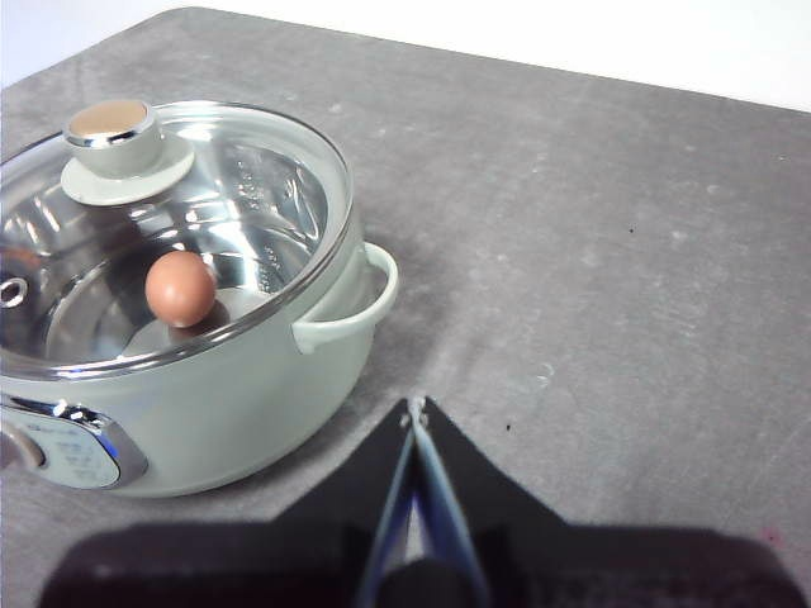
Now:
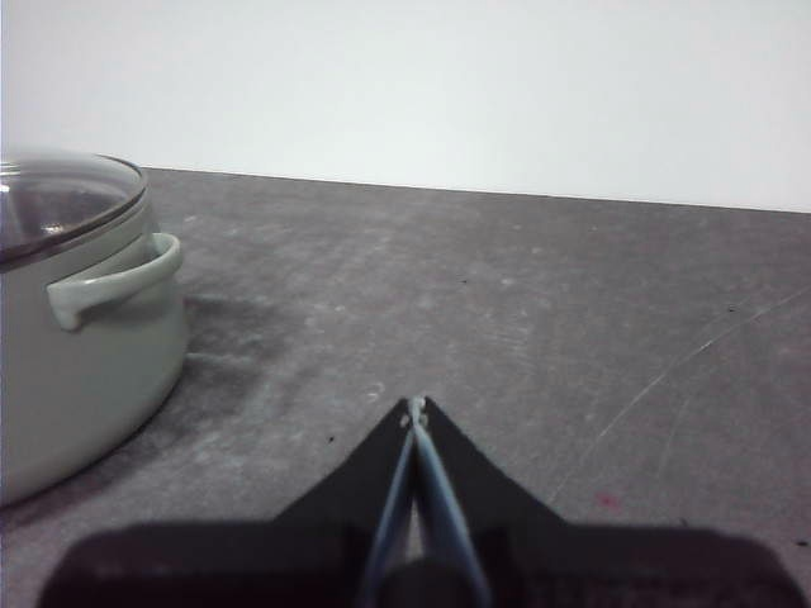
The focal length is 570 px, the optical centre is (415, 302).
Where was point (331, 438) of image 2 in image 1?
[508, 426]
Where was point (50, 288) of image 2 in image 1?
[294, 325]
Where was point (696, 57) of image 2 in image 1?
out of view
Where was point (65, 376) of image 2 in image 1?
[301, 388]
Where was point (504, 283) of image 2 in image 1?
[676, 237]
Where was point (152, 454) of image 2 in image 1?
[354, 421]
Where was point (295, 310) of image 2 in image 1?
[458, 256]
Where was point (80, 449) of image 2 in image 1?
[308, 433]
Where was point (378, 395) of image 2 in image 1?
[548, 380]
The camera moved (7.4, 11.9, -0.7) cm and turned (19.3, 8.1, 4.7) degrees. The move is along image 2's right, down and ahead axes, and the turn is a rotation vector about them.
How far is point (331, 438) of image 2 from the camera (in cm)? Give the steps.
Same point in image 1: (508, 426)
Lens distortion: small
Without the rotation = (508, 426) rotated by (-19.3, -8.1, -4.7) degrees = (453, 642)
Shift in y = 642 - 438 = 204 px
Pixels from centre = 642 - 302 = 340 px
Depth = (focal length × move down - pixels from centre × move ahead) / shift = (570 × 11.9 - 340 × (-0.7)) / 204 = (6783 - (-238)) / 204 = 7021 / 204 = 34.4 cm
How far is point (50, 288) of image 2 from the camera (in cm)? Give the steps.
Same point in image 1: (294, 325)
Lens distortion: small
Without the rotation = (294, 325) rotated by (-19.3, -8.1, -4.7) degrees = (204, 549)
Shift in y = 549 - 288 = 261 px
Pixels from centre = 549 - 302 = 247 px
Depth = (focal length × move down - pixels from centre × move ahead) / shift = (570 × 11.9 - 247 × (-0.7)) / 261 = (6783 - (-172.9)) / 261 = 6955.9 / 261 = 26.7 cm
